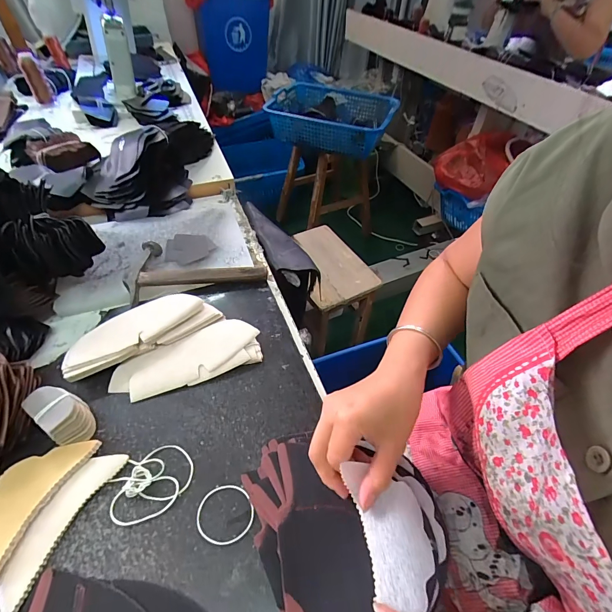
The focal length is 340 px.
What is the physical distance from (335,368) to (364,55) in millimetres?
1829

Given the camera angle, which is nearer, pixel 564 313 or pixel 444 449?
pixel 564 313

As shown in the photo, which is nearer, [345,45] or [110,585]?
[110,585]

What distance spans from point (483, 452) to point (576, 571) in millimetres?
89

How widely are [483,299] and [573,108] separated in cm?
112.1

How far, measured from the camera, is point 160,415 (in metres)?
0.40

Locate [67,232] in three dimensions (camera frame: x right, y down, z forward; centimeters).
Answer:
(-33.0, -10.2, 47.2)

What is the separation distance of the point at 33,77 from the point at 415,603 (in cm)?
130.8

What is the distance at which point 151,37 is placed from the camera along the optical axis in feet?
4.27

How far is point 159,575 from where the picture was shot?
0.30m

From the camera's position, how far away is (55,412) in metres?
0.35

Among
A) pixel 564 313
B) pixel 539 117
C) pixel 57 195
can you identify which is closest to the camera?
pixel 564 313

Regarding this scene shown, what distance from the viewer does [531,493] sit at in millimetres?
229

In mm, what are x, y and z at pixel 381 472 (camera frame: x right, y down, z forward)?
(63, 139, 284)

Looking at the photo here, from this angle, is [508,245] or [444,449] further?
[444,449]

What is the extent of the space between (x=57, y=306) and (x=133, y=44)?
1152mm

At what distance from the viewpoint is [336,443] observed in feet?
0.93

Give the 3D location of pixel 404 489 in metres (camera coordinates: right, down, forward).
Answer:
(0.086, 0.160, 0.296)

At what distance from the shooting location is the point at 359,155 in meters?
1.23

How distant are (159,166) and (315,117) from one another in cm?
75.8

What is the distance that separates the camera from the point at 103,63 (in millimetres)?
1015

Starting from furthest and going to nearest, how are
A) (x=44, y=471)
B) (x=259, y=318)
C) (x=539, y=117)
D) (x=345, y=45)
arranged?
(x=345, y=45), (x=539, y=117), (x=259, y=318), (x=44, y=471)

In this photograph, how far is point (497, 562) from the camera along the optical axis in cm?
31.0
